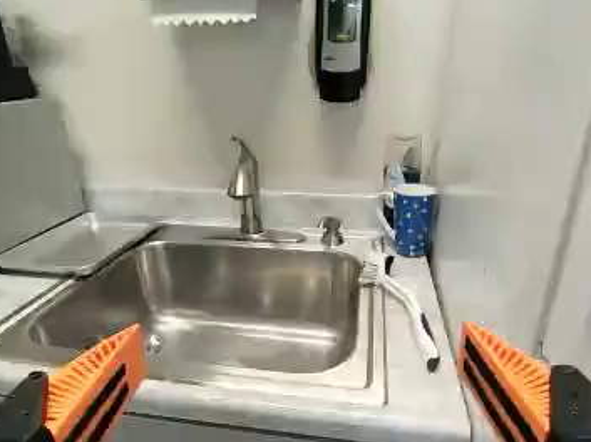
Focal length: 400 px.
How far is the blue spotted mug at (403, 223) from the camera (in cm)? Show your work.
Actual size ≈ 14.6 cm
Endpoints: (399, 254), (409, 184)
Size in pixels = √((409 − 399)² + (254 − 184)²) = 71 px
Depth = focal length × actual size ÷ size in pixels = 400 × 14.6 ÷ 71 = 82.3 cm
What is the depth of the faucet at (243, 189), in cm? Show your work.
Actual size ≈ 24.5 cm
Endpoints: (239, 137), (248, 237)
Size in pixels = √((248 − 239)² + (237 − 137)²) = 100 px
Depth = focal length × actual size ÷ size in pixels = 400 × 24.5 ÷ 100 = 98.0 cm
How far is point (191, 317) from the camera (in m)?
0.955
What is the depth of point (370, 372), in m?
0.525
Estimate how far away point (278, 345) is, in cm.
87.8
